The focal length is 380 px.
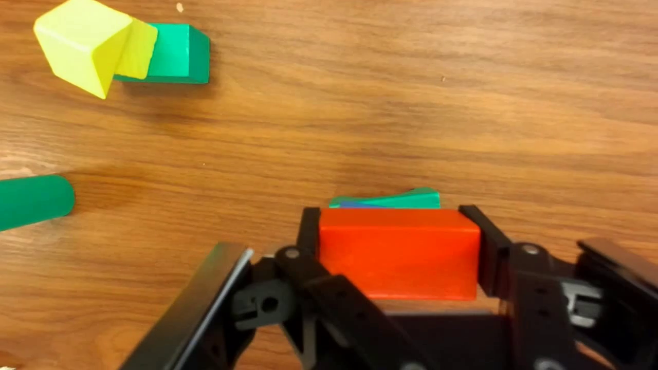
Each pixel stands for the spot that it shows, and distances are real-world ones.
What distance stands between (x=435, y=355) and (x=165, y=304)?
0.23m

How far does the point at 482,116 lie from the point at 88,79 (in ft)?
0.69

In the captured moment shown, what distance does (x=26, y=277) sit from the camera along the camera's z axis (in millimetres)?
272

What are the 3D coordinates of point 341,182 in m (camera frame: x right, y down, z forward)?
(0.007, -0.003, 0.240)

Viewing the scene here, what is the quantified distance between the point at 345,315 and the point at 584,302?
78 mm

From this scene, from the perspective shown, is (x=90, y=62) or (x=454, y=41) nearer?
(x=90, y=62)

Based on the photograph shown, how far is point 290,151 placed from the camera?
0.24 m

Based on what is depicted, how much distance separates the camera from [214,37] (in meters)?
0.24

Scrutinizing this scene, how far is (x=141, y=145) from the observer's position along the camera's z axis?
0.25 metres

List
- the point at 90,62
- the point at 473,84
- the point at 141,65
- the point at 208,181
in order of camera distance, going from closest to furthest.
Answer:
1. the point at 90,62
2. the point at 141,65
3. the point at 473,84
4. the point at 208,181

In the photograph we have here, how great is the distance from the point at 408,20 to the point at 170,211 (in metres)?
0.20

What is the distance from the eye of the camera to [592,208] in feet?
0.74

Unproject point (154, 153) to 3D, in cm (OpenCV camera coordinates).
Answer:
(-11.6, -2.2, 25.0)

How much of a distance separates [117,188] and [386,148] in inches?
7.16

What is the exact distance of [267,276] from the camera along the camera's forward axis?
4.62 inches

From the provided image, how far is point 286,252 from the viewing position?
121 millimetres

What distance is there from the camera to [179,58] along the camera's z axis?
0.21 metres

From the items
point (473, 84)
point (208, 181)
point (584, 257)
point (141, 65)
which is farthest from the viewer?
point (208, 181)

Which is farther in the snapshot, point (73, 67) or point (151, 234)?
point (151, 234)

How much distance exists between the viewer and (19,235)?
0.879 feet

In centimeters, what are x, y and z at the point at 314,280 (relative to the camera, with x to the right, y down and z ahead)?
(-0.4, 2.5, 10.1)

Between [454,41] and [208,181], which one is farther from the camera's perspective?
[208,181]

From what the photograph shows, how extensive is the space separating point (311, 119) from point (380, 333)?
0.18 m
